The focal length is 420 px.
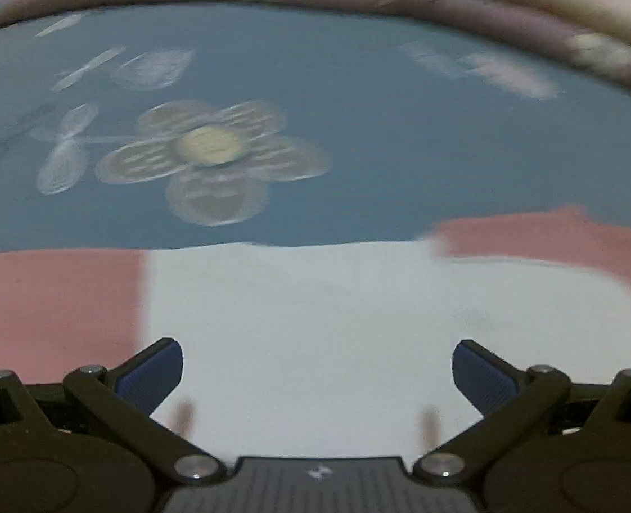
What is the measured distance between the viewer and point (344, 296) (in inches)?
9.02

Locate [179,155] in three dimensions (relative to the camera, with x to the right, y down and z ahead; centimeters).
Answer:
(-10.9, -8.0, 31.5)

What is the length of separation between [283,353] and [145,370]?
0.097 meters

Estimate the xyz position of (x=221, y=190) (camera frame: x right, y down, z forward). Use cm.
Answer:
(-6.7, -4.6, 29.0)

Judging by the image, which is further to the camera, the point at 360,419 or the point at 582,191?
the point at 582,191

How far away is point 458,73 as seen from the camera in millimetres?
506

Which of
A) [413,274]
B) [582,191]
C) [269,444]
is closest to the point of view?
[269,444]

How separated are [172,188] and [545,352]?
0.268 metres

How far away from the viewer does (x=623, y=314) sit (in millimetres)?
239

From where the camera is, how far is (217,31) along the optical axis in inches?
20.90

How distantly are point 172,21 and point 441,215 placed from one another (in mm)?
546

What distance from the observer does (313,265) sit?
24.4 cm

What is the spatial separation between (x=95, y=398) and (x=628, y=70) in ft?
3.244

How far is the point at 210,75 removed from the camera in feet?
1.383

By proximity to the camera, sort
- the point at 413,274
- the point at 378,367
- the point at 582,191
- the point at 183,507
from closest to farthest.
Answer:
the point at 183,507 < the point at 378,367 < the point at 413,274 < the point at 582,191

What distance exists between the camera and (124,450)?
6.2 centimetres

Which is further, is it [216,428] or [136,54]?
[136,54]

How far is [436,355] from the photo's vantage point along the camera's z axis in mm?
207

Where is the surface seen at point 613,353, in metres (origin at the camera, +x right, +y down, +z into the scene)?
(0.192, 0.064, 0.216)

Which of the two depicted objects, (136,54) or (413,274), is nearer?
(413,274)

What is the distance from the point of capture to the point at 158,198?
0.278 meters

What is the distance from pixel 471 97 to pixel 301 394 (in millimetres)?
418

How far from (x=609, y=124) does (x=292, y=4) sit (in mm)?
572
